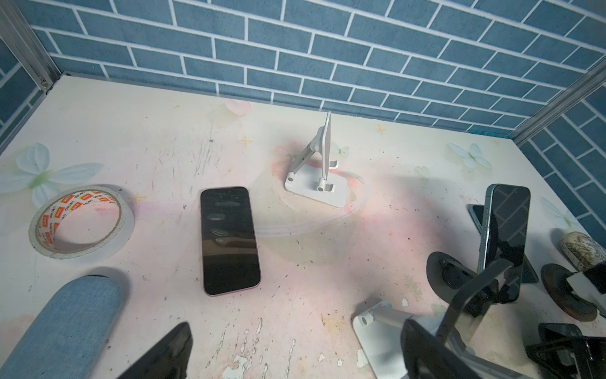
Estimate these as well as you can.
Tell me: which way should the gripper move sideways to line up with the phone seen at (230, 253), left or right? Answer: left
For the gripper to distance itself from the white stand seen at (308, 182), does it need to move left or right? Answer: left
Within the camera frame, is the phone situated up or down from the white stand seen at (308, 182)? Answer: down
